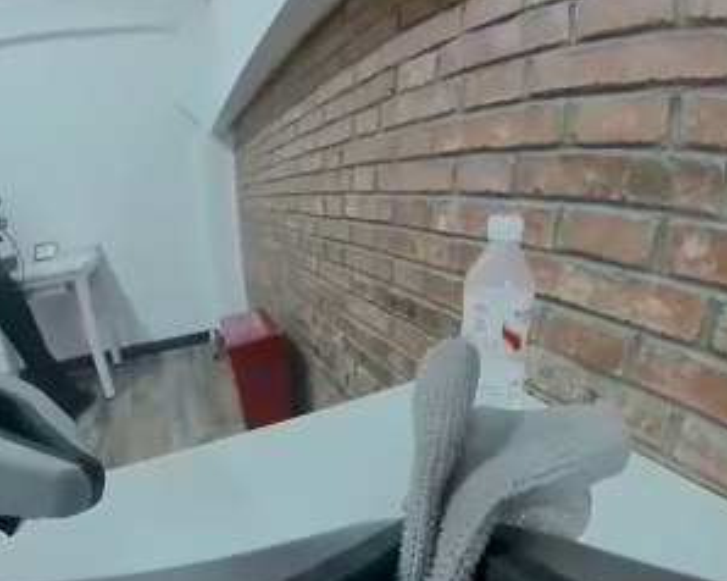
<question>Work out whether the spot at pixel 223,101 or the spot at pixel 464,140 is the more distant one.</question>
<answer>The spot at pixel 223,101.</answer>
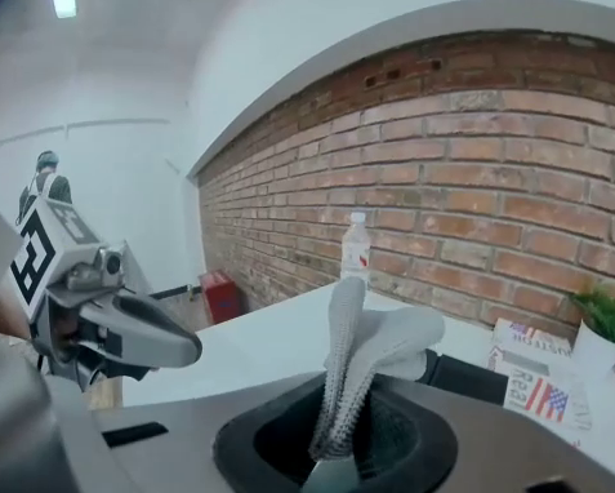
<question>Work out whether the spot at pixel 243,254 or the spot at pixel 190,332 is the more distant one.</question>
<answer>The spot at pixel 243,254.</answer>
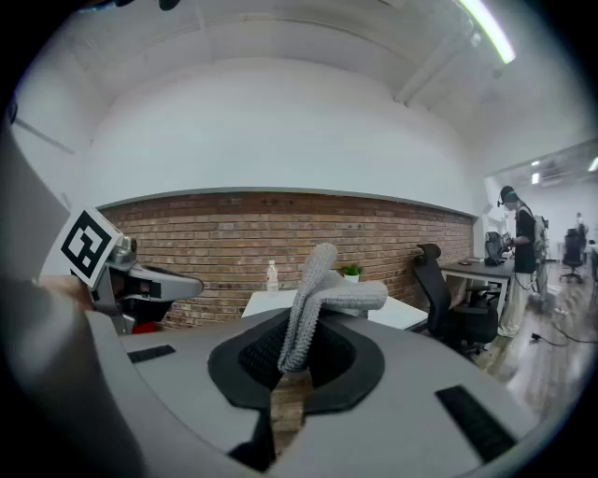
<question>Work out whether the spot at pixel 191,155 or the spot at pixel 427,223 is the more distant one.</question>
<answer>The spot at pixel 427,223.</answer>
